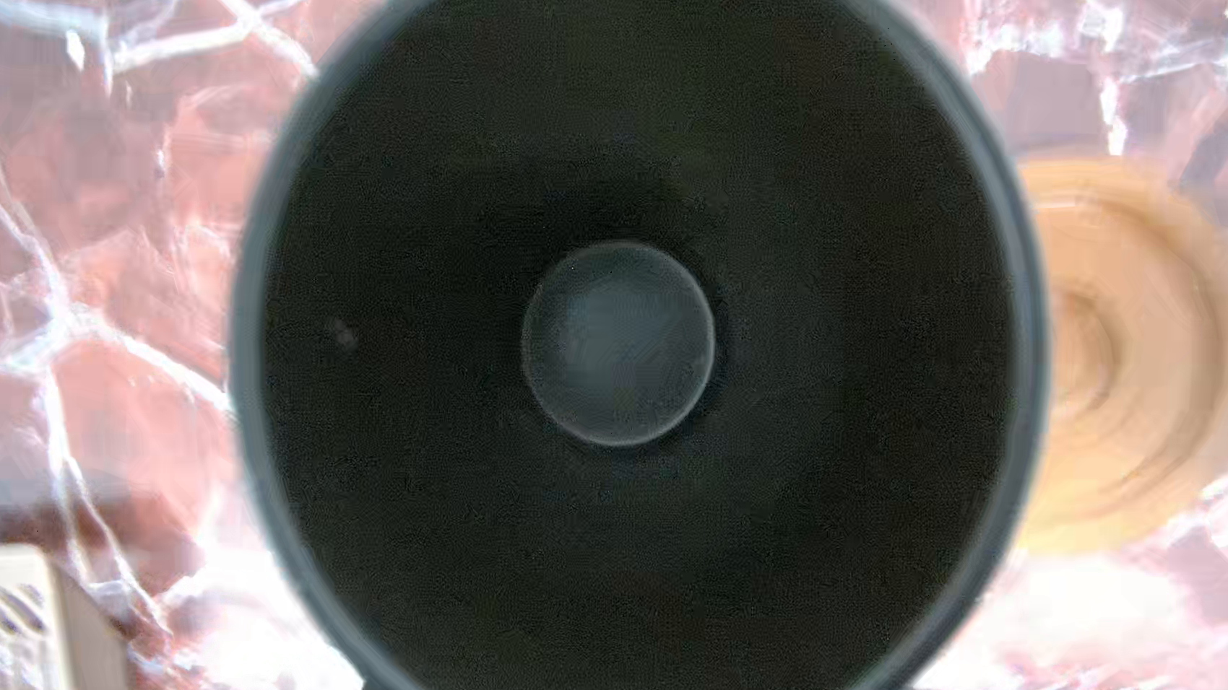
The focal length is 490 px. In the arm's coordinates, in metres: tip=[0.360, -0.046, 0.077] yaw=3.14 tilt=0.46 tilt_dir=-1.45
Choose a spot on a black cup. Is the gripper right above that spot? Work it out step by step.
Black cup: pixel (640, 320)
Going straight down, the gripper lands at: (594, 515)
Error right in the image: about 0.015 m
Error up in the image: about 0.060 m
Image right, in the arm's axes = (cos(yaw), sin(yaw)) = (cos(3.14), sin(3.14)) = (-1.000, 0.002)
Image up, in the arm's axes = (-sin(yaw), cos(yaw)) = (-0.002, -1.000)
Move = error right * image right + error up * image up = 0.015 * (-1.000, 0.002) + 0.060 * (-0.002, -1.000) = (-0.015, -0.060) m
Target = tip + move = (0.360, -0.046) + (-0.015, -0.060) = (0.345, -0.106) m
Distance to move = sqrt((-0.015)^2 + (-0.060)^2) = 0.062 m
Lined up (within 0.02 m)? 0.062 >= 0.02, so no
